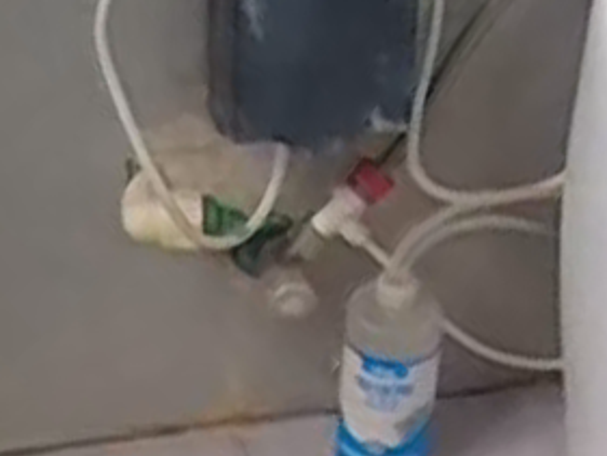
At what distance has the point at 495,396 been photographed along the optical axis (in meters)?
1.174

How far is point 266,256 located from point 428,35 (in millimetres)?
196

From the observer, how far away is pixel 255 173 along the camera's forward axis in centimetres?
99.1

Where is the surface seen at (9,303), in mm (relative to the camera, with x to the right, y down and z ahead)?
(-186, 48, 1003)

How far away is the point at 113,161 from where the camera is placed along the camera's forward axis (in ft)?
3.000

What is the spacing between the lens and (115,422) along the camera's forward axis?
43.02 inches

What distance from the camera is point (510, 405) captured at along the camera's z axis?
1168 millimetres

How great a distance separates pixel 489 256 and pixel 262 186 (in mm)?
152

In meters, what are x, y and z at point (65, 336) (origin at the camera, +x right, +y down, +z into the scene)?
(-0.153, 0.070, 1.026)

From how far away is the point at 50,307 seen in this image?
1.009 meters

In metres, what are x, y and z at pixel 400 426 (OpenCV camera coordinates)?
(0.063, 0.129, 1.041)

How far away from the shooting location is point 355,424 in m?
1.059

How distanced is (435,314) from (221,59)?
0.242m

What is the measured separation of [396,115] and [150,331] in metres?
0.236

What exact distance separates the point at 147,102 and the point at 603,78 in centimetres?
28.3

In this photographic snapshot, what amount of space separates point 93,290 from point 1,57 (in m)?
0.185

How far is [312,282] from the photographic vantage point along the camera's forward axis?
1041mm

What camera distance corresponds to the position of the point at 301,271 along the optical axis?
1027 mm
